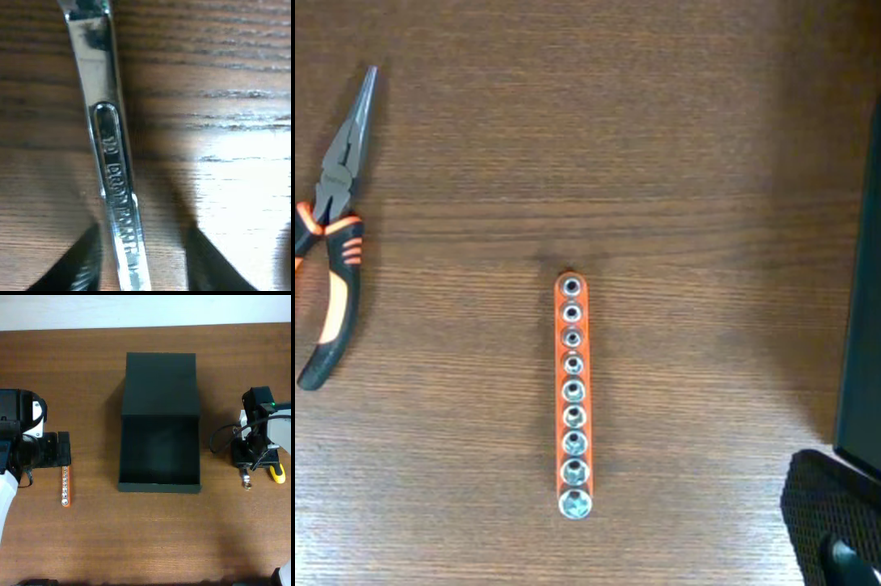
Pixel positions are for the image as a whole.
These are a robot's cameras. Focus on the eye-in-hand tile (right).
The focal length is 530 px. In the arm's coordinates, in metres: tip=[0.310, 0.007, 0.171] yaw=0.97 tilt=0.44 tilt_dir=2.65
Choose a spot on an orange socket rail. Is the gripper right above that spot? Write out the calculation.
Orange socket rail: at (572, 391)
Spot straight below the gripper: (554, 352)
Offset right in the image ≈ 0.009 m
Offset up in the image ≈ -0.019 m
Image right, in the arm's axes = (cos(yaw), sin(yaw)) = (cos(0.97), sin(0.97)) = (0.565, 0.825)
Image up, in the arm's axes = (-sin(yaw), cos(yaw)) = (-0.825, 0.565)
Move = offset right * image right + offset up * image up = 0.009 * (0.565, 0.825) + (-0.019) * (-0.825, 0.565) = (0.021, -0.003) m
New position = tip + move = (0.310, 0.007) + (0.021, -0.003) = (0.331, 0.004) m
Length of the move = sqrt(0.021^2 + (-0.003)^2) = 0.021 m
Lined up (within 0.02 m)? 0.021 >= 0.02, so no
